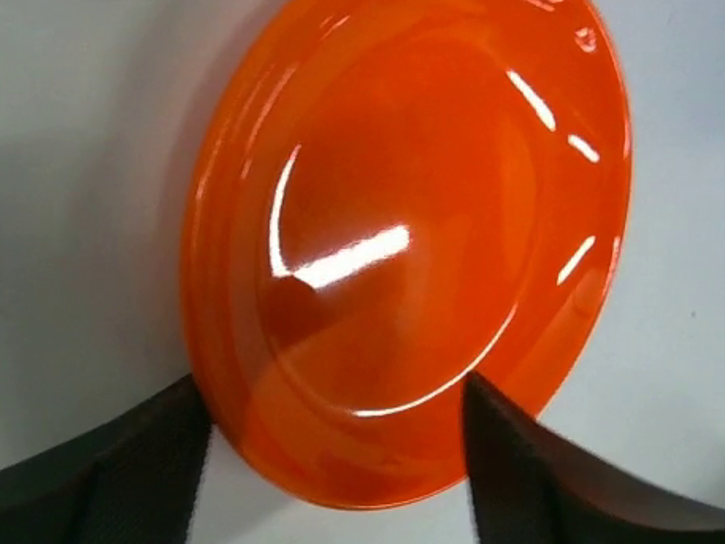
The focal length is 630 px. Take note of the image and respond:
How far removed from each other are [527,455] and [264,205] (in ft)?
0.26

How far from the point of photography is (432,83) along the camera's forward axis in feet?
0.52

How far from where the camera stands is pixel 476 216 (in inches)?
7.03

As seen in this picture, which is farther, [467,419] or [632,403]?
[632,403]

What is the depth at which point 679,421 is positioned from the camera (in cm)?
31.9

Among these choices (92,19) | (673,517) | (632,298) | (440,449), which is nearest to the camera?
(673,517)

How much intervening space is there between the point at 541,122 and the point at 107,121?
0.12 m

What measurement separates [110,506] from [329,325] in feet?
0.26

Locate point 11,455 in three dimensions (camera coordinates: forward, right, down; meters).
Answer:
(0.125, -0.072, 0.038)

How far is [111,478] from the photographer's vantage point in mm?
89

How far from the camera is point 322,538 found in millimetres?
185

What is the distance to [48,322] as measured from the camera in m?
0.12

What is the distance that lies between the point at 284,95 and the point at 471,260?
76 mm

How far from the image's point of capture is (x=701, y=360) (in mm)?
314

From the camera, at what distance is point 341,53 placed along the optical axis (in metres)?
0.14

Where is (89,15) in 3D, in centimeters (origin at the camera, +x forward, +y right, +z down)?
(11.5, -4.9, -4.6)

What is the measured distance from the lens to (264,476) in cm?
15.3

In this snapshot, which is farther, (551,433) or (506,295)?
(506,295)

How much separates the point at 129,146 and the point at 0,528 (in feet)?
0.27

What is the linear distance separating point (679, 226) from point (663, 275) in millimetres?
21

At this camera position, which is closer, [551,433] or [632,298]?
[551,433]

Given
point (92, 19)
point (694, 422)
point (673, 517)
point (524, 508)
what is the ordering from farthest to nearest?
point (694, 422), point (92, 19), point (524, 508), point (673, 517)

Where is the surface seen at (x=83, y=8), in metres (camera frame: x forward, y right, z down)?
(0.114, -0.050, -0.047)
